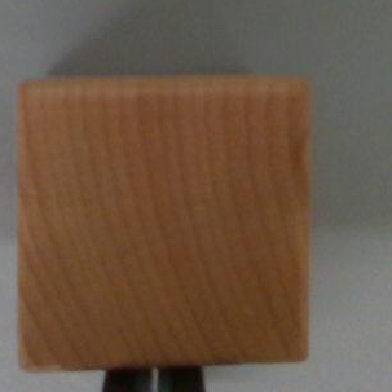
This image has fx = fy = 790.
Q: The light wooden cube near 166,224 less wide than 0.9 inches?
A: no
